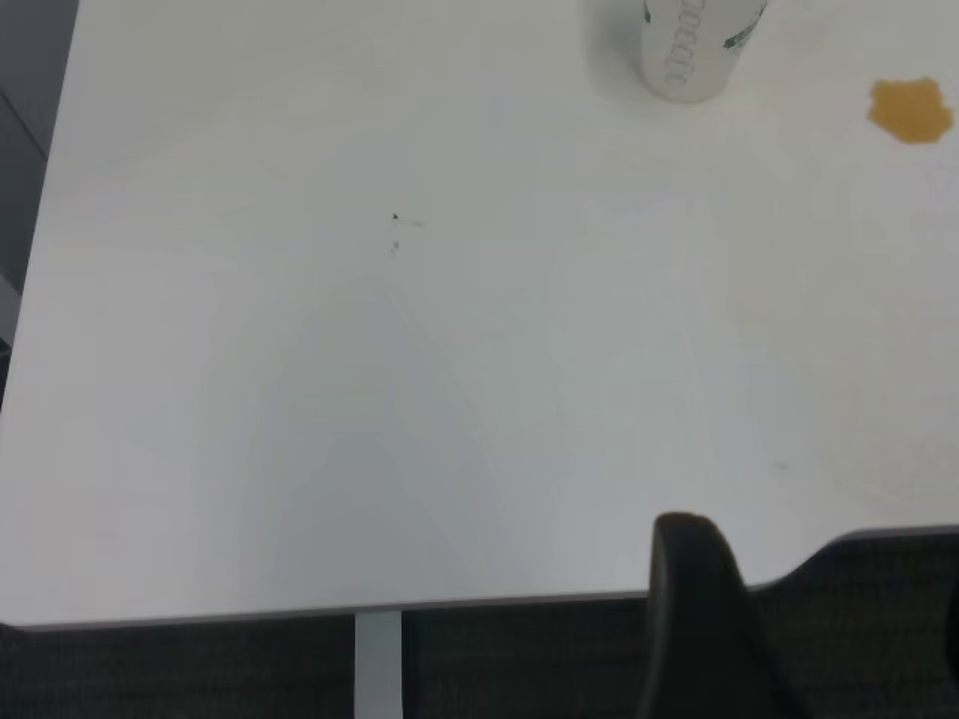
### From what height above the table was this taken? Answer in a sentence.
The camera is at 46.3 cm.

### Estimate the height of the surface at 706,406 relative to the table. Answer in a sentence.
Its height is 0.0 cm.

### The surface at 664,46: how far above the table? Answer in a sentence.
Its height is 4.6 cm.

